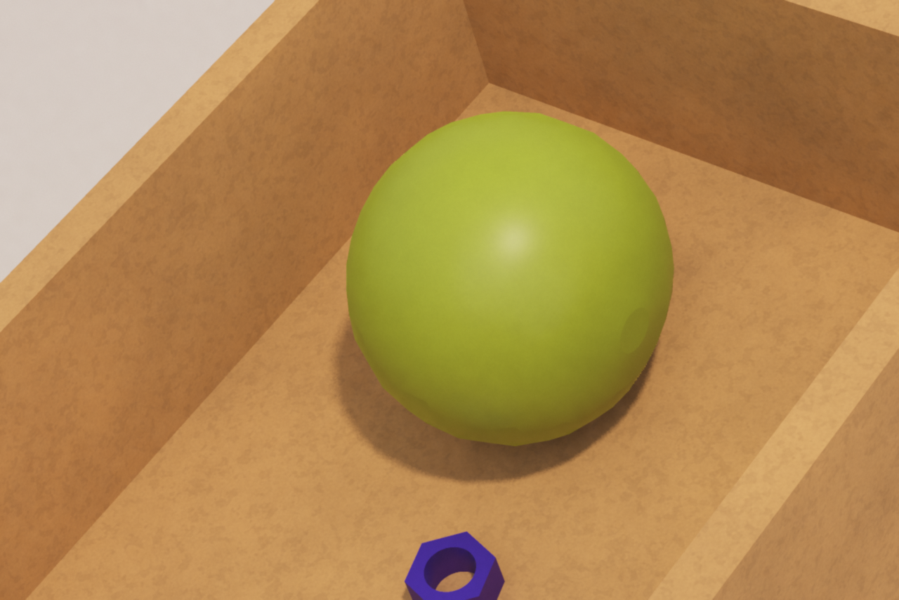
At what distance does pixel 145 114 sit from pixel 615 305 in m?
0.215

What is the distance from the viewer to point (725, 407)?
2.012ft

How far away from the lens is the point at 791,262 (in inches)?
25.15

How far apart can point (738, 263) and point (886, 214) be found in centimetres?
3.9

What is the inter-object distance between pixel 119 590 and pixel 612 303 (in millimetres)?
146

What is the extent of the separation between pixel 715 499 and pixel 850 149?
9.6 centimetres

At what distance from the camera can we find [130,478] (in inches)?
25.28

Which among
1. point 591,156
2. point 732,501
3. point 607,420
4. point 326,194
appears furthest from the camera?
point 326,194

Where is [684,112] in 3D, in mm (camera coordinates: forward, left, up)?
(658, -61, 49)

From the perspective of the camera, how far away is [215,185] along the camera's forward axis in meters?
0.630

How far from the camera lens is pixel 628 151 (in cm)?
67.8

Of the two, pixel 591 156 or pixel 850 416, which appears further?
pixel 591 156

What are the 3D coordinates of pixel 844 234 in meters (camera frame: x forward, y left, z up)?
(0.641, -0.101, 0.017)

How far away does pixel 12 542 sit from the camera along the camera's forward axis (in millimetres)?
615

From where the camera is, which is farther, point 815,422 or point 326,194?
point 326,194

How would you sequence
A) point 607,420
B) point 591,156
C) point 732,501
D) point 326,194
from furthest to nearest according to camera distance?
point 326,194 > point 607,420 > point 591,156 > point 732,501

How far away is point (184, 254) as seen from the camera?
0.629 meters

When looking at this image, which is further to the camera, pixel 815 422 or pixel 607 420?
pixel 607 420

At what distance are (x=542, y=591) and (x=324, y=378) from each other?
9.4 centimetres

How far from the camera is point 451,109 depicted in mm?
699

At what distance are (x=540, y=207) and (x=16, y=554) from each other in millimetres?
160

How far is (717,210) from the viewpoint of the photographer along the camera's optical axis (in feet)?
2.154

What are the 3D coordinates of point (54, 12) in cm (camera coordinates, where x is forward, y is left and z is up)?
(78.1, 12.3, 8.9)
